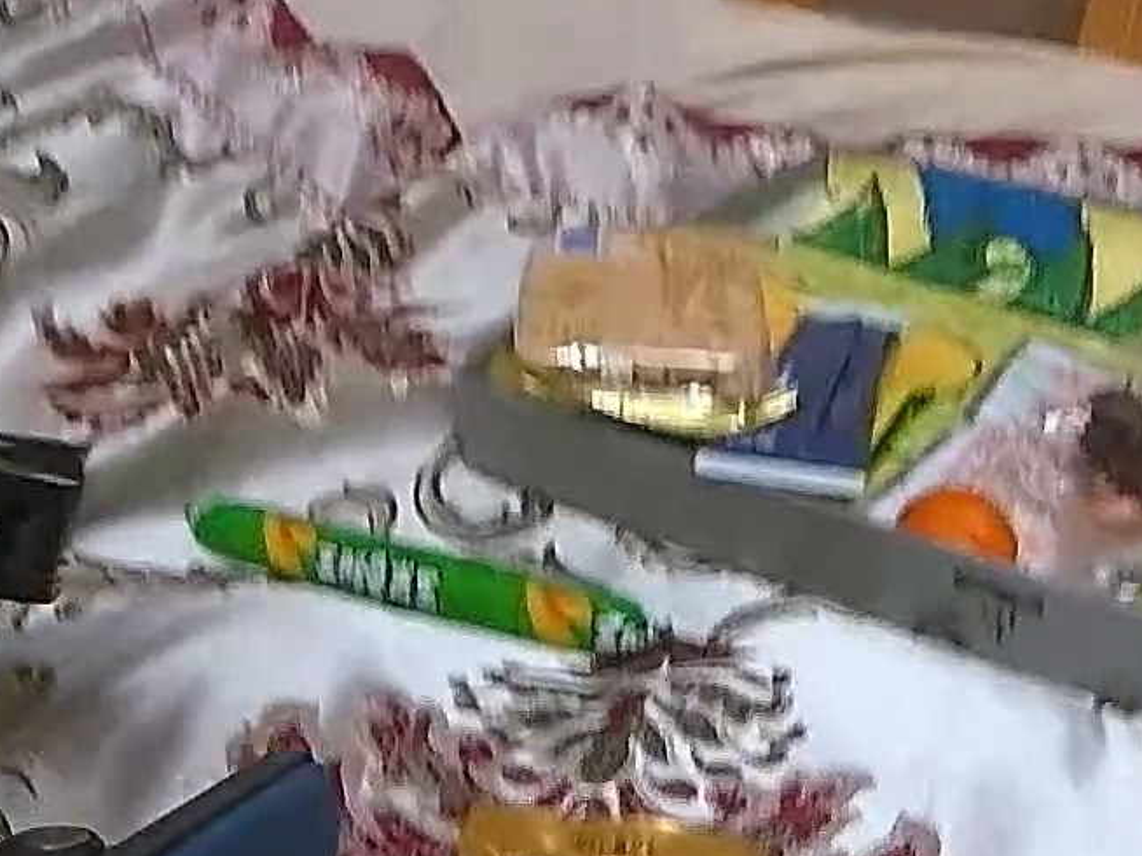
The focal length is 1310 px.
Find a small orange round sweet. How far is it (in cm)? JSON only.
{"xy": [963, 523], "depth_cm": 33.8}
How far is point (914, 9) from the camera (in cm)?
68.1
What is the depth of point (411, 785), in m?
0.266
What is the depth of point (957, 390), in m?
0.454
